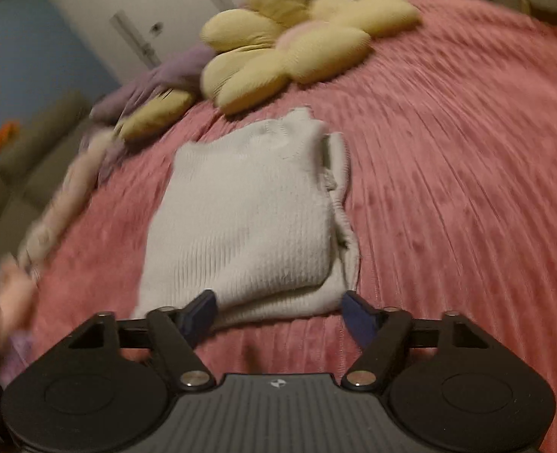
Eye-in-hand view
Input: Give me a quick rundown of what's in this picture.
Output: A folded off-white knit garment lies on a reddish-pink cover, with yellow flower-shaped cushions behind it and an open black gripper in front.
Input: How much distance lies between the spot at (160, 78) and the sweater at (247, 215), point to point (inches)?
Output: 33.5in
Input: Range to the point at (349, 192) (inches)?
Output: 9.0in
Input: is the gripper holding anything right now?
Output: No, the black jaws are open and nothing is held between them.
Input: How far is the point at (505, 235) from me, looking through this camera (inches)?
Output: 5.0in
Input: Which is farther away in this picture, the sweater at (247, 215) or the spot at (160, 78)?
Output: The spot at (160, 78)
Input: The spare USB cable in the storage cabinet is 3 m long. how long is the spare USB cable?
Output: 3 m
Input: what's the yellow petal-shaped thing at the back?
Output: It looks like a plush flower-shaped cushion with yellow petals.
